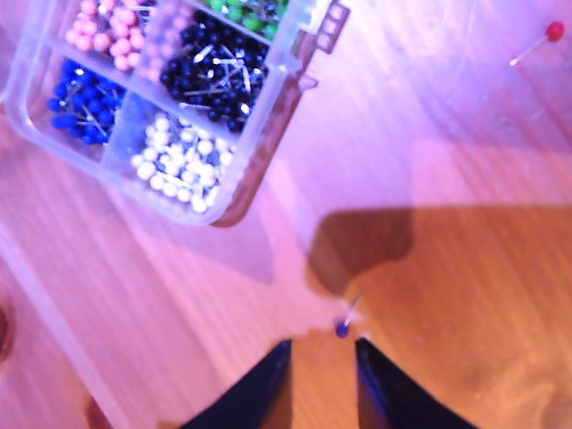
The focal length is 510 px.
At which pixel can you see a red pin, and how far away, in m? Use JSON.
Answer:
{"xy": [555, 31], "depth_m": 0.122}

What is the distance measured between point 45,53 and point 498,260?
0.136 meters

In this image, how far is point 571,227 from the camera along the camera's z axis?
129 millimetres

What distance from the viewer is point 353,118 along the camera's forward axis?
0.453 ft

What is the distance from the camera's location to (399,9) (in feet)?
0.429

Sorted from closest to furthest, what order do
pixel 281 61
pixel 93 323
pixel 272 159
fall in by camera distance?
pixel 281 61 → pixel 272 159 → pixel 93 323

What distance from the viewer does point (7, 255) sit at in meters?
0.174

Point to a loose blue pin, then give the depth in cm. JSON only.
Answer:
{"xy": [343, 329], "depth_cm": 14.9}

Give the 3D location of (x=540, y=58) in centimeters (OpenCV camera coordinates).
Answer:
(6.1, -3.7, 12.5)

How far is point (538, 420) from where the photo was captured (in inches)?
5.49

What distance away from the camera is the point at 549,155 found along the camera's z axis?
0.419 feet

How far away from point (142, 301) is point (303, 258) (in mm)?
55

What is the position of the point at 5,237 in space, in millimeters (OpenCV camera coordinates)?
(-91, 8, 173)

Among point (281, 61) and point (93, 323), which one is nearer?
point (281, 61)

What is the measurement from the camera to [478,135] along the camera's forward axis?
13.1 cm

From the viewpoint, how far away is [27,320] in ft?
0.580

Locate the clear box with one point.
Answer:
[255,116]

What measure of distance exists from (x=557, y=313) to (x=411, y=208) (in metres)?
0.047

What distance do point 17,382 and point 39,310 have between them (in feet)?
0.100

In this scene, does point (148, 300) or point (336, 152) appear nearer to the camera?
point (336, 152)
